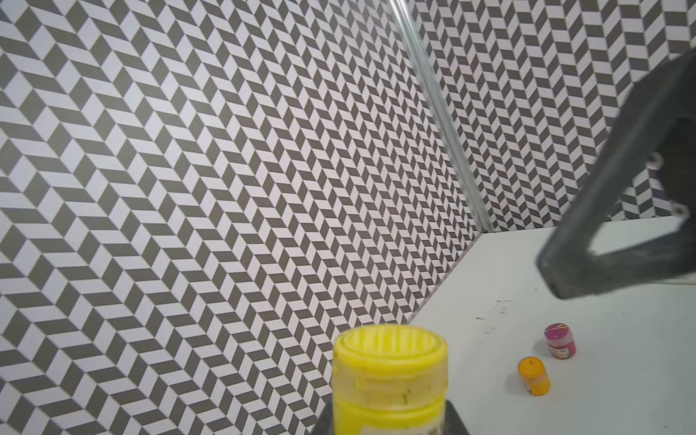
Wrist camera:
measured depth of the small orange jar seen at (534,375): 13.1 in
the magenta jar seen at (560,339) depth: 14.0 in
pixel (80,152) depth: 15.9 in
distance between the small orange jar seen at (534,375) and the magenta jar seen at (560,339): 2.5 in
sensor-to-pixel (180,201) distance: 17.9 in
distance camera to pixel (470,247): 31.2 in
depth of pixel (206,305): 18.0 in
